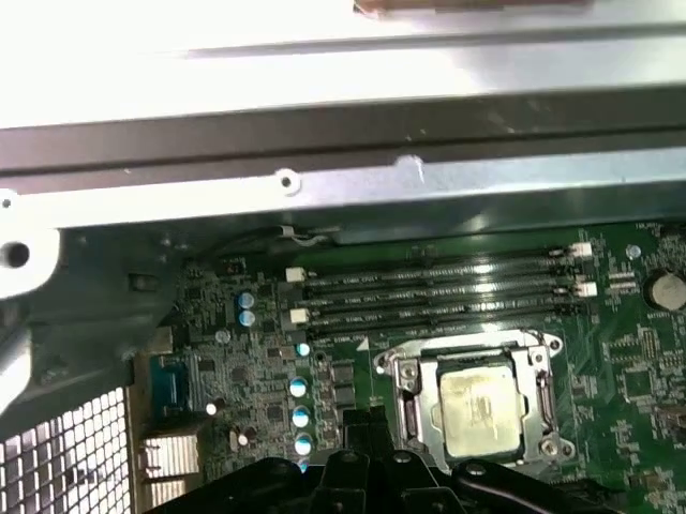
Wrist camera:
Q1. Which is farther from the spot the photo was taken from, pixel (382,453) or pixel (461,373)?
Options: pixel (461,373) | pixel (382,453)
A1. pixel (461,373)

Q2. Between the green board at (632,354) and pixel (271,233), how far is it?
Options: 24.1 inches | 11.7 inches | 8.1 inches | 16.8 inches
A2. 8.1 inches

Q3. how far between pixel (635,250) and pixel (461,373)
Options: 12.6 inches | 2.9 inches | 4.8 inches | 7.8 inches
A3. 4.8 inches

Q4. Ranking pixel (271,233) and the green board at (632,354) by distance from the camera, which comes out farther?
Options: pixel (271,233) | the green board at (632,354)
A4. the green board at (632,354)

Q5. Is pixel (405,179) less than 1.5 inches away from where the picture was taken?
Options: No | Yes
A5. No

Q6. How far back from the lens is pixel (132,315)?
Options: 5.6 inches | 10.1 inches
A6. 5.6 inches

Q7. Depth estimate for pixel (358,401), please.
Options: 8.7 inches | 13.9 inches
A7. 8.7 inches

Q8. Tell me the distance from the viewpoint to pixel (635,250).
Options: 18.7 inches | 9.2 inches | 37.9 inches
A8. 9.2 inches

